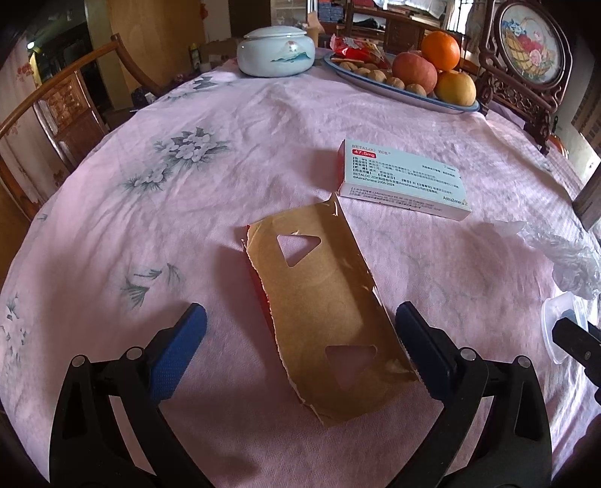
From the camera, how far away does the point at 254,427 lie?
77 mm

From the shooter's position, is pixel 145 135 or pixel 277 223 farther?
pixel 145 135

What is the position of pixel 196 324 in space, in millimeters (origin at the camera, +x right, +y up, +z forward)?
(-49, -39, 94)

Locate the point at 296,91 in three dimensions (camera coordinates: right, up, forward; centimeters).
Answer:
(-0.6, 19.5, 26.0)

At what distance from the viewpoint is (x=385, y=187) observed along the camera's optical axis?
5.38 inches

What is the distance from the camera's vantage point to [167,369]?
0.07 metres

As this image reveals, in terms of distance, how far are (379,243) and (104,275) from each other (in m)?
0.18

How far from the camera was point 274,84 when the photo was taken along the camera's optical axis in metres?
0.28

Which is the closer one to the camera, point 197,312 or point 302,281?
point 197,312

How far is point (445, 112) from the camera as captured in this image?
25.7cm

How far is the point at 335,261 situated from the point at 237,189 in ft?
0.28

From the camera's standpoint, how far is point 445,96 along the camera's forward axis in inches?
10.81

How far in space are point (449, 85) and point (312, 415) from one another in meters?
0.44

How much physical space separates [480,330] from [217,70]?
0.50m

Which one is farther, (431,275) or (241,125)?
(241,125)

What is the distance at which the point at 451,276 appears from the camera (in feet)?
0.39

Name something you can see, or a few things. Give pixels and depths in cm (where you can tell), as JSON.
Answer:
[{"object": "lidded ceramic jar", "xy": [277, 51], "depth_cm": 26.6}, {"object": "wooden chair", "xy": [56, 112]}, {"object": "fruit plate", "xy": [398, 79], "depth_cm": 25.8}, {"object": "pink tablecloth", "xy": [188, 210], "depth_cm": 14.5}, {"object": "cup", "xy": [549, 320]}, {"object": "medicine box", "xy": [404, 179], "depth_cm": 14.1}]

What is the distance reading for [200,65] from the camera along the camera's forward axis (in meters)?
1.47
